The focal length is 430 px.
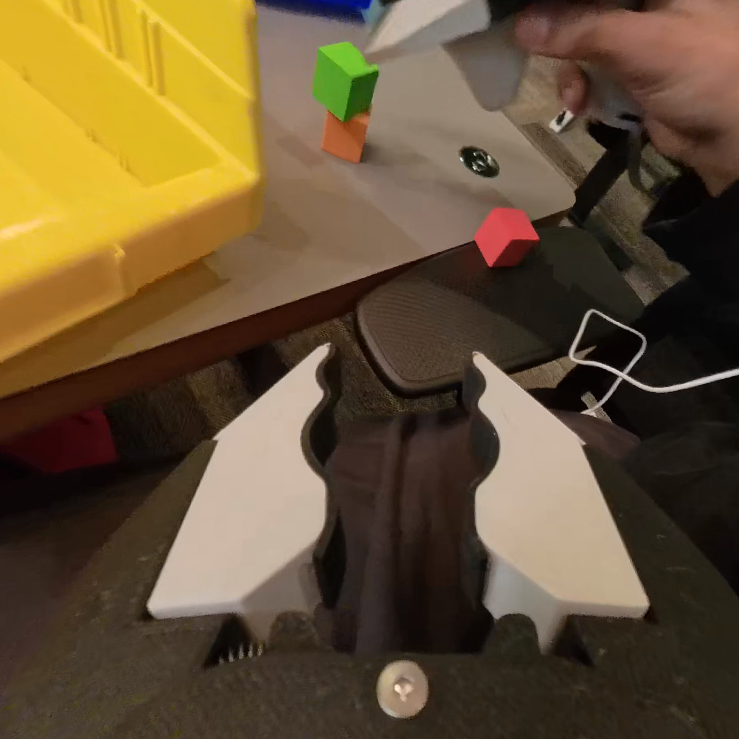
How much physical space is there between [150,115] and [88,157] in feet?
0.182

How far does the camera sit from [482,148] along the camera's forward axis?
34.5cm

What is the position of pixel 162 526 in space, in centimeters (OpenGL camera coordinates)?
(-3.5, -2.8, -7.6)

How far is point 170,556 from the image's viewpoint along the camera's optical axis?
7.1 cm

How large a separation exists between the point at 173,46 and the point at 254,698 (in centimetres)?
20.5

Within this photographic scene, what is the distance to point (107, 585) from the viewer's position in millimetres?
67

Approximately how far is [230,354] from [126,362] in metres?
0.048

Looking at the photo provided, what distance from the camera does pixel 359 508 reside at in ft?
0.693

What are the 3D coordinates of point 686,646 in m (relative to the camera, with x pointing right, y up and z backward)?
(0.043, -0.038, -0.052)

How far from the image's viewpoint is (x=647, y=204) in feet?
5.893

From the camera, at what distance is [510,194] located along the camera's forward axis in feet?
1.067

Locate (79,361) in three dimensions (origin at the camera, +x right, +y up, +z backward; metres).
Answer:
(-0.110, 0.002, -0.179)

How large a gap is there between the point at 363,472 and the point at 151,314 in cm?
12.3

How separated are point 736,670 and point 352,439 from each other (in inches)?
7.90

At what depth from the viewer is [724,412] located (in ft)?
0.864

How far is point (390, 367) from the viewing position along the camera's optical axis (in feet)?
0.728

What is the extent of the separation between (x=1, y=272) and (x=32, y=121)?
5.72 inches

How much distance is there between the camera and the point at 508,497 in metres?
0.077
